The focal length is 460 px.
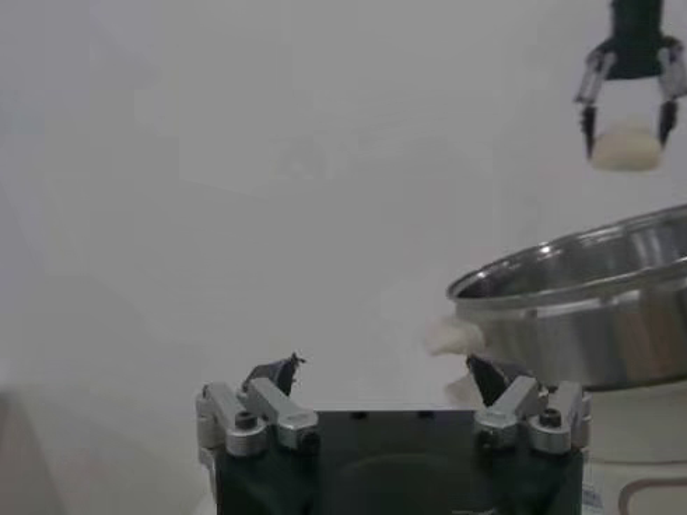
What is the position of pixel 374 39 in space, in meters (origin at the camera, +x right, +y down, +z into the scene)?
(0.045, -0.314, 0.663)

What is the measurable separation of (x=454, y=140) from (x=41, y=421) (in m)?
0.72

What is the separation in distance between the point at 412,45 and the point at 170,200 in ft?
1.35

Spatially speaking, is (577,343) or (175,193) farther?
(175,193)

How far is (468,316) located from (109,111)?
0.56 meters

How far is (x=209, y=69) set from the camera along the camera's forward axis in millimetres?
644

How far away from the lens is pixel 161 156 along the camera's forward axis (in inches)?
25.49

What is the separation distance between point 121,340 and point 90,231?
0.520ft

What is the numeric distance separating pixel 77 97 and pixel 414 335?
0.58 metres

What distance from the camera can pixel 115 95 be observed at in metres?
0.63

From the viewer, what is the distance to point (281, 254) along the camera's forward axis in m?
0.68

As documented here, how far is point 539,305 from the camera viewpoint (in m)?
0.30

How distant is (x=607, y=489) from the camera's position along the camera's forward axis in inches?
11.77

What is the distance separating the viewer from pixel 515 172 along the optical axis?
0.69 m

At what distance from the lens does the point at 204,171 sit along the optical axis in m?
0.66

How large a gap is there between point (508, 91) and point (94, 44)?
0.58 metres

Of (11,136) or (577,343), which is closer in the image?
(577,343)

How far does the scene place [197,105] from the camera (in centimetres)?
64.7

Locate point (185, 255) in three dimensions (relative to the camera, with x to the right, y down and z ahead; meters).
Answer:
(-0.224, -0.003, 0.662)

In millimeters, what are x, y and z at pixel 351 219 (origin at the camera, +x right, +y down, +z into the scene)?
(13, -57, 684)
